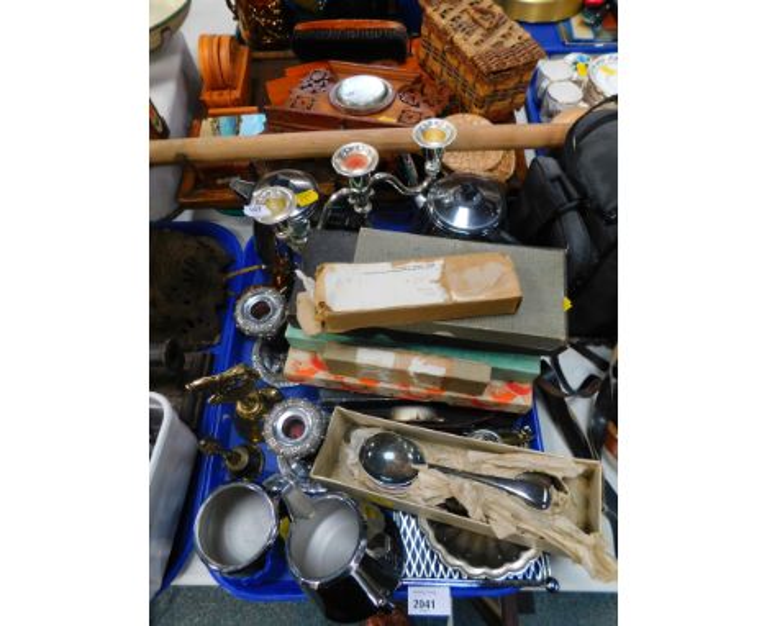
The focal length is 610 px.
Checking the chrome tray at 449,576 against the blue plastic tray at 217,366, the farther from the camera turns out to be the blue plastic tray.
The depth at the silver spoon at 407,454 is 0.662 m.
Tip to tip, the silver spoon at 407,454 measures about 0.209 m.
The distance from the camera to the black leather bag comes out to 0.762 m.
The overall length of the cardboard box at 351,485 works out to 0.310 m.
